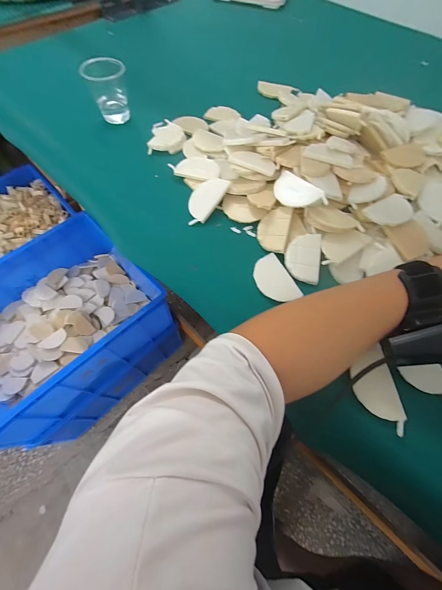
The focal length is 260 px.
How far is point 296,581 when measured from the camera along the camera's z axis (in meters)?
0.229

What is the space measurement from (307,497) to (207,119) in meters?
1.077

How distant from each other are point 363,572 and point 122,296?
0.823 meters

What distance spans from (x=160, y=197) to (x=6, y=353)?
0.702 meters

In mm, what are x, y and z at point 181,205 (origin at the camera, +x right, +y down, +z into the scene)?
(-58, -131, 372)

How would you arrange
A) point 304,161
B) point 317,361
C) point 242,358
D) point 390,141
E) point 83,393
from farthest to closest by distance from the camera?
point 83,393, point 390,141, point 304,161, point 317,361, point 242,358

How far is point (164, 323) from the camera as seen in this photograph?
79.8cm

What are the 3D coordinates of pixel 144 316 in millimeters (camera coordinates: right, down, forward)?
(-198, 54, 658)

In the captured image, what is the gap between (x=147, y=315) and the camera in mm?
670

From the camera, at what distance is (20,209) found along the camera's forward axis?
108.9 centimetres

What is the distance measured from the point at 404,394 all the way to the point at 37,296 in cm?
92.7

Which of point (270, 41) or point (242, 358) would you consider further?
point (270, 41)

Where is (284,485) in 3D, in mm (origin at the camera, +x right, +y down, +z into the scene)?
(206, 621, 832)

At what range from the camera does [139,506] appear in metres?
0.118

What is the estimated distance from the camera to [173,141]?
42.9 cm

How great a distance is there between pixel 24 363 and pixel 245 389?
784mm

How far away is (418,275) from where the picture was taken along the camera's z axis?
231 mm

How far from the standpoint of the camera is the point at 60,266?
0.854m

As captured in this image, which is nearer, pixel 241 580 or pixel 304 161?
pixel 241 580

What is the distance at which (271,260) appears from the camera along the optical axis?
1.072ft

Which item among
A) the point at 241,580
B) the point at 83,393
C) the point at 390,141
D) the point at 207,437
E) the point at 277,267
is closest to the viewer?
the point at 241,580

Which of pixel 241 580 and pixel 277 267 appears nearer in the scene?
pixel 241 580

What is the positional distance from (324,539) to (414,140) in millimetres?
1053
